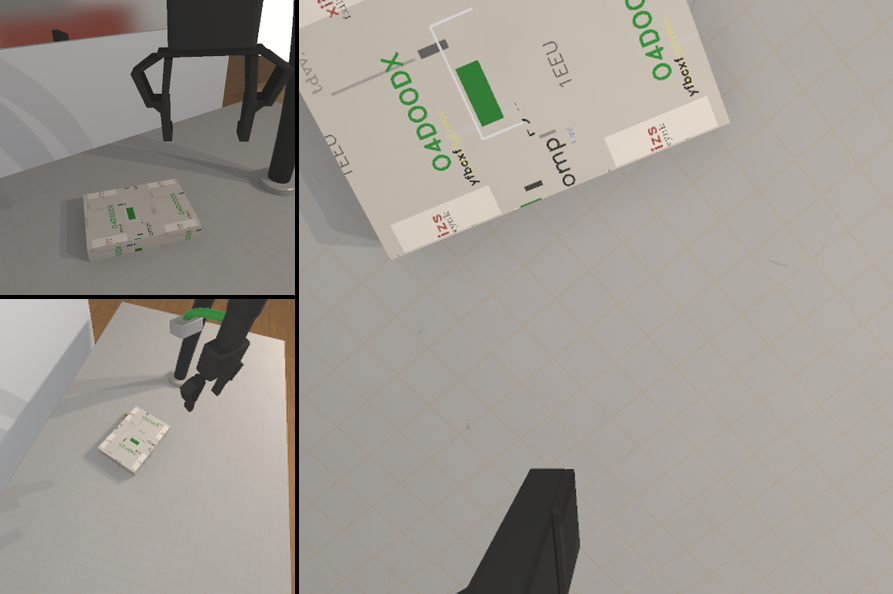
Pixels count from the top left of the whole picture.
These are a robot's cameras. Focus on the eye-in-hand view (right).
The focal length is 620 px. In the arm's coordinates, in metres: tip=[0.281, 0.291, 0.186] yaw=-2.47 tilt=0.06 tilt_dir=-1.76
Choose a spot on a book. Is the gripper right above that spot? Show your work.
Book: at (494, 100)
Going straight down, the gripper lands at: (690, 260)
Error right in the picture ≈ -0.106 m
Error up in the picture ≈ 0.097 m
Picture right, in the arm's axes = (cos(yaw), sin(yaw)) = (cos(-2.47), sin(-2.47)) = (-0.783, -0.622)
Picture up, in the arm's axes = (-sin(yaw), cos(yaw)) = (0.622, -0.783)
Move = error right × picture right + error up × picture up = -0.106 × (-0.783, -0.622) + 0.097 × (0.622, -0.783) = (0.143, -0.010) m
Target = tip + move = (0.281, 0.291) + (0.143, -0.010) = (0.424, 0.281) m
Distance to move = √(0.143² + (-0.010)²) = 0.143 m
Lined up (within 0.02 m)? 0.143 ≥ 0.02, so no
